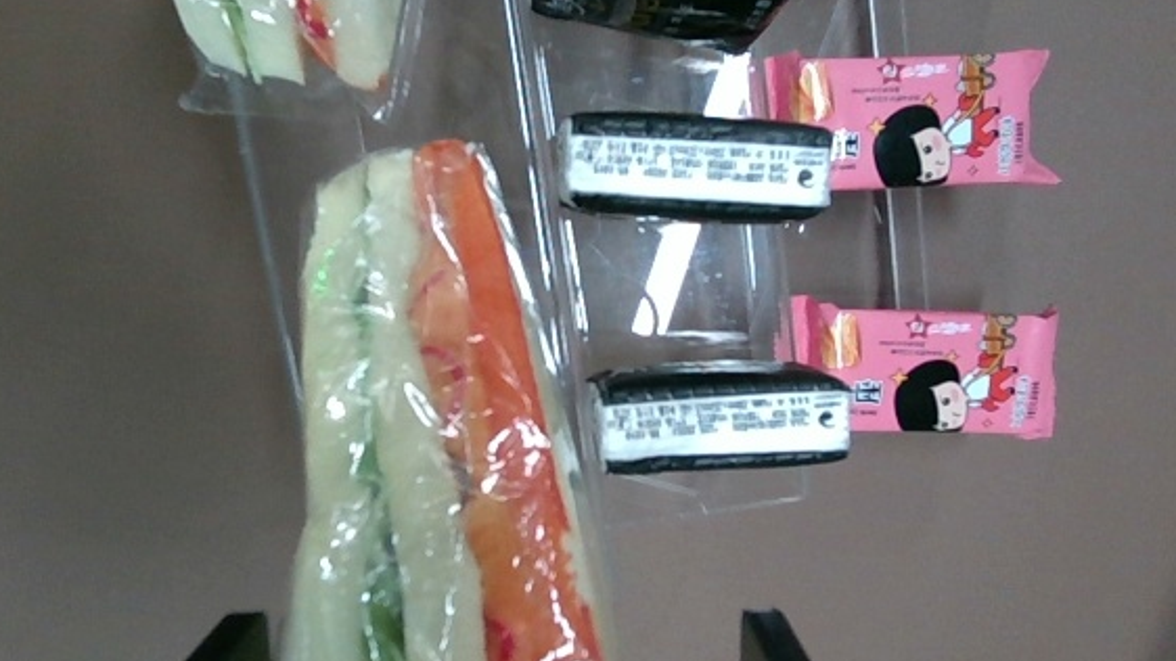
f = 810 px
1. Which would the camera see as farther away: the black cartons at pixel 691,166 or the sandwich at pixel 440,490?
The black cartons is farther.
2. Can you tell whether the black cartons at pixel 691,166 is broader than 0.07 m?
no
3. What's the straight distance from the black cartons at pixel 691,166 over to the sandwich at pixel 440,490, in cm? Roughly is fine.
approx 12 cm
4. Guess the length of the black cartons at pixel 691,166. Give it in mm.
I'd say 74 mm.
